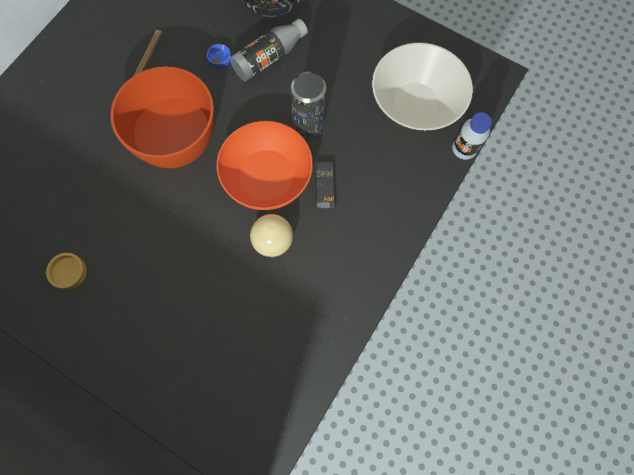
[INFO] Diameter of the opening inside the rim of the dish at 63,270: 4.8 cm
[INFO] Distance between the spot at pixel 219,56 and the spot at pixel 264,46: 9.5 cm
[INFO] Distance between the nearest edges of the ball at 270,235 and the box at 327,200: 5.9 cm
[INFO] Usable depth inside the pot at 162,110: 7.0 cm
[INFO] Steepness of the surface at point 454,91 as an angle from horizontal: 52°
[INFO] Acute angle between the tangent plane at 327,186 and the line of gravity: 90°
